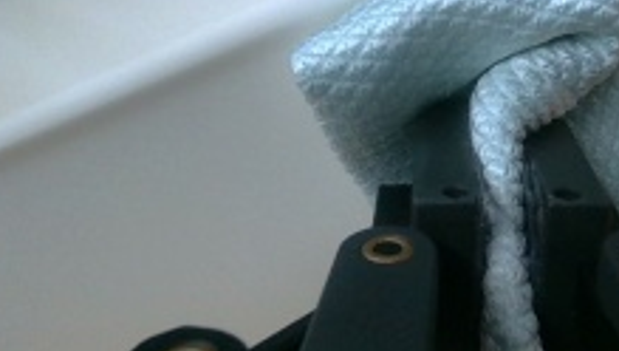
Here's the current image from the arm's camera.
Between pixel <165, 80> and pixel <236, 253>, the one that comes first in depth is pixel <165, 80>.
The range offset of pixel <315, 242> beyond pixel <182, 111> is 33 millimetres.
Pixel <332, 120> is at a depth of 93 millimetres.
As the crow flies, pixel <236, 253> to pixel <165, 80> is 44 millimetres.
